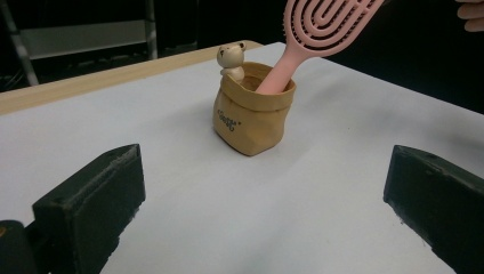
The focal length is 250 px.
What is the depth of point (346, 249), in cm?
20.1
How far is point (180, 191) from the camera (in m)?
0.222
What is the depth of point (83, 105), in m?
0.302
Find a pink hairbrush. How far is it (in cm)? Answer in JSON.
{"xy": [324, 23], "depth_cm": 22.7}
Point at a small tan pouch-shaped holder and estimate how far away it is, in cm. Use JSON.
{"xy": [249, 112], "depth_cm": 23.9}
